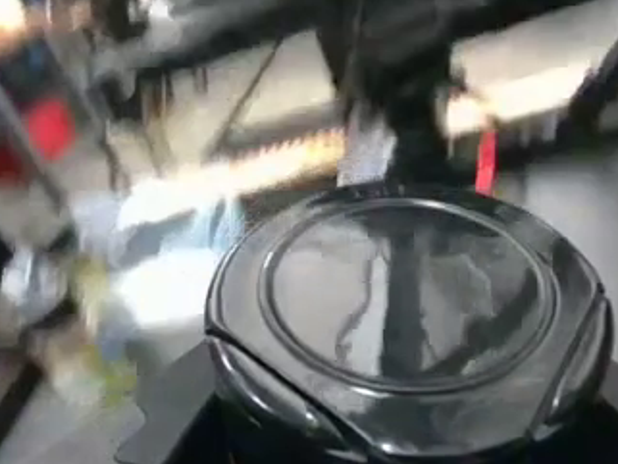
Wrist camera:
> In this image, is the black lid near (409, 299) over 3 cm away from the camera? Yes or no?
Yes
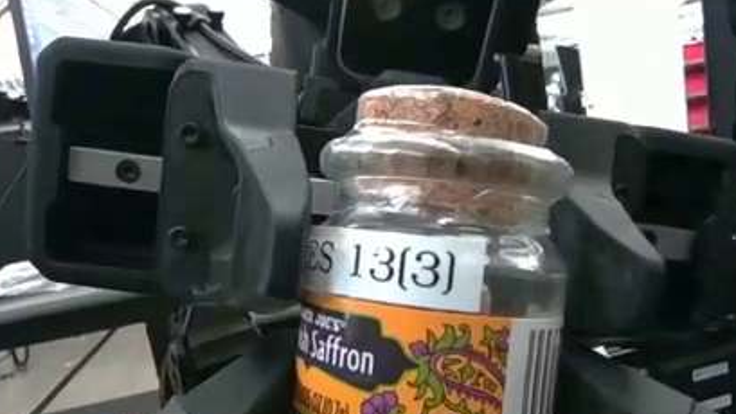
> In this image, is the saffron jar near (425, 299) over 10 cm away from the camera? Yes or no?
No
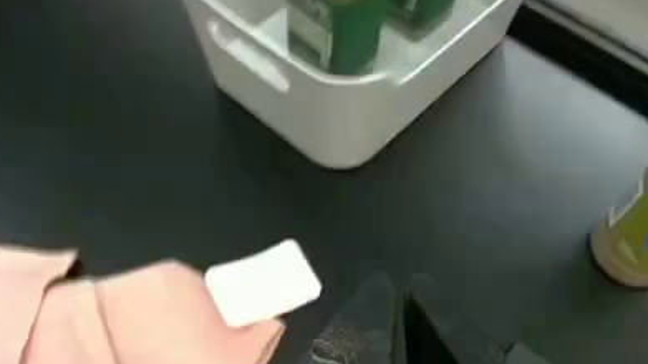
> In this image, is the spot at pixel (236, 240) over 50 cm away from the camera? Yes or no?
No
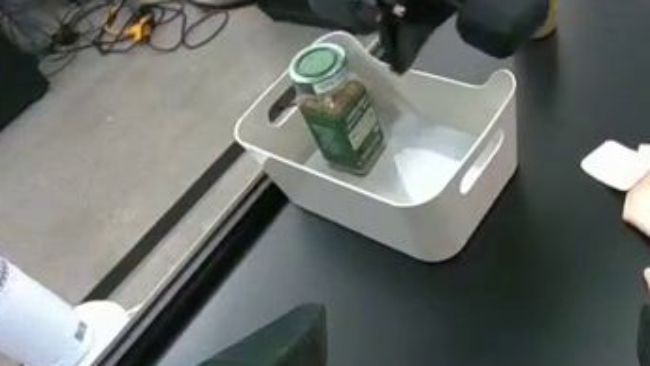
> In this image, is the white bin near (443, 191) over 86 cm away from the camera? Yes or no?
No
